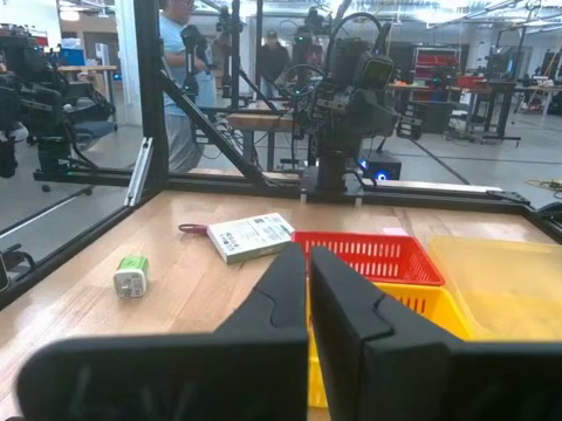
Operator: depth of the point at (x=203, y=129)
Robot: 756 millimetres or so.
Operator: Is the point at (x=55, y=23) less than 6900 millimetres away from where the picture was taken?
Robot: yes
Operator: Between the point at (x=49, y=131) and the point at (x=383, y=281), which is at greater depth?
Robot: The point at (x=49, y=131) is further.
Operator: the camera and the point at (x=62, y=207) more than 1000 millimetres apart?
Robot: yes
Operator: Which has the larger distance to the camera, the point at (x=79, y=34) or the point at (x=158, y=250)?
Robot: The farther one is the point at (x=79, y=34).
